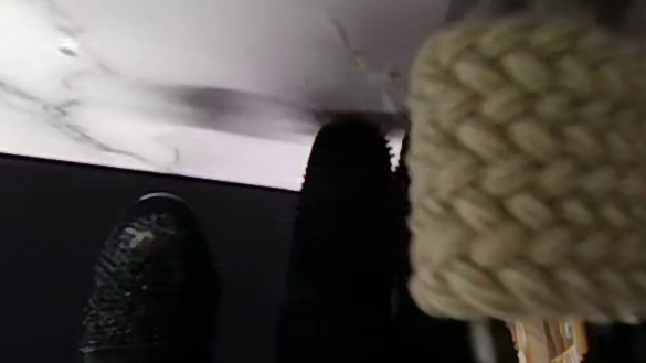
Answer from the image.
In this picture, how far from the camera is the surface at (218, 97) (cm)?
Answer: Approx. 11.4 cm.
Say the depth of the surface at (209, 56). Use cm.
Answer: Approx. 9.7 cm.
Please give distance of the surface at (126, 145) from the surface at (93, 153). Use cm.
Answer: Approx. 1.3 cm.
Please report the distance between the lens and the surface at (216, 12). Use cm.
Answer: Approx. 8.2 cm.
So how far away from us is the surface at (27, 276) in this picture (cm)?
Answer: Approx. 15.8 cm.
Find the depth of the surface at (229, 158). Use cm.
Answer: Approx. 15.5 cm.
